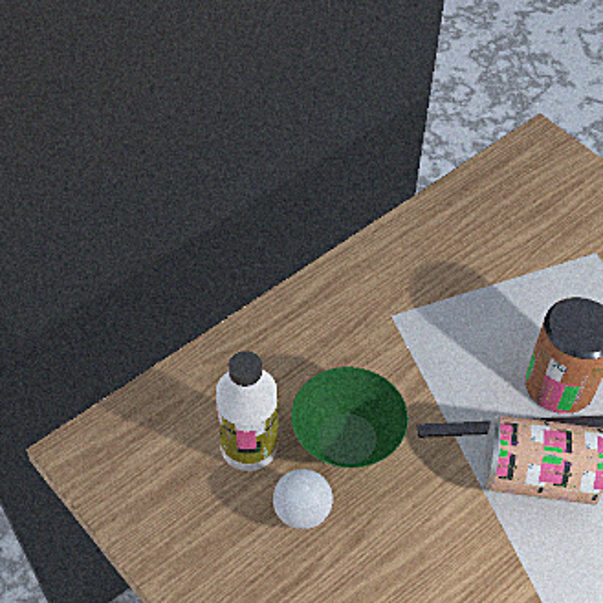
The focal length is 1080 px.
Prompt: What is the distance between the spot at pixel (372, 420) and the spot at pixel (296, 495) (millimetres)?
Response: 140

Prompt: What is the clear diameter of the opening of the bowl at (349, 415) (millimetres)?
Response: 113

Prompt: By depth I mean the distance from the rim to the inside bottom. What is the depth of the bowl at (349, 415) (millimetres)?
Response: 45

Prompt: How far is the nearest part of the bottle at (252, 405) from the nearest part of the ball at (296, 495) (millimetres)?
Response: 34

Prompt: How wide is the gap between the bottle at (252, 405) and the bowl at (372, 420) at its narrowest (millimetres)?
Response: 13

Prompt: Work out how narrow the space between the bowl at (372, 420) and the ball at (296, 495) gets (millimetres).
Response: 12

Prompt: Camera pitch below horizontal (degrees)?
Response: 53

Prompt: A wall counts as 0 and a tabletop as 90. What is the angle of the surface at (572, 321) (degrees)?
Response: 90

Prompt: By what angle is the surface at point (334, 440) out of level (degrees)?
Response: 0

